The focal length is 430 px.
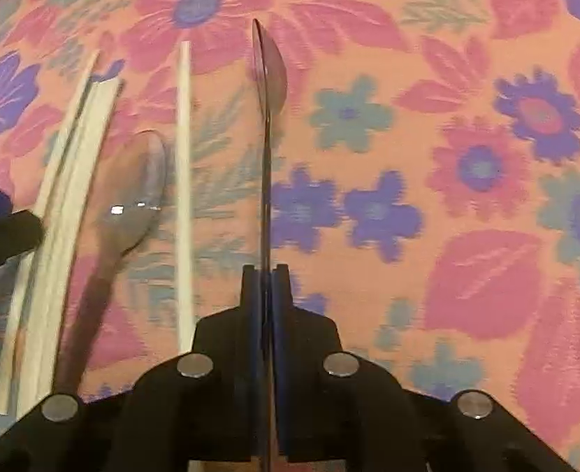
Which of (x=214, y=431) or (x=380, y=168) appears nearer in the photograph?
(x=214, y=431)

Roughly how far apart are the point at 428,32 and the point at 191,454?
0.186 metres

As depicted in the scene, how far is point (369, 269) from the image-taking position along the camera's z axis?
0.143 meters

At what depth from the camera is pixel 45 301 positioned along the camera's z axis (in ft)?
0.520

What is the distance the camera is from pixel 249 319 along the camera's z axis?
0.328ft

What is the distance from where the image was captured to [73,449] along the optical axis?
60 millimetres

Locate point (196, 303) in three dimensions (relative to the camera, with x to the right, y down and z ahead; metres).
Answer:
(-0.033, 0.024, 0.150)

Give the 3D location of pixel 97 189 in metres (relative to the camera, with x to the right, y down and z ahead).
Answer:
(-0.086, -0.019, 0.177)

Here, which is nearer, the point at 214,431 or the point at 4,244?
the point at 214,431

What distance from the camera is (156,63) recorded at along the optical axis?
0.653ft

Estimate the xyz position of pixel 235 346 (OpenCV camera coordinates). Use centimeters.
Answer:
(-1.2, 2.4, 9.2)

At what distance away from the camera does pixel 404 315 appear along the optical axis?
135 mm

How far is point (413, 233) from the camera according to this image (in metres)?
0.144

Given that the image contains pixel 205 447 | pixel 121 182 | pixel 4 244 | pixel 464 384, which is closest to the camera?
pixel 205 447

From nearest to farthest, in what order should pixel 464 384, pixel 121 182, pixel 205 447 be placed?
pixel 205 447
pixel 464 384
pixel 121 182

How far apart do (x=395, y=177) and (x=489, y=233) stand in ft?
0.131

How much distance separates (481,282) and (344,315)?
4.7 cm

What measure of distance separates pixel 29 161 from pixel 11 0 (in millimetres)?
213

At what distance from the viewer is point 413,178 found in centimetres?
15.1

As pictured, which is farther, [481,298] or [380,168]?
[380,168]

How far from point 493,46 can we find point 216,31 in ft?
0.450

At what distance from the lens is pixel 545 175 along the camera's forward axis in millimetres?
140
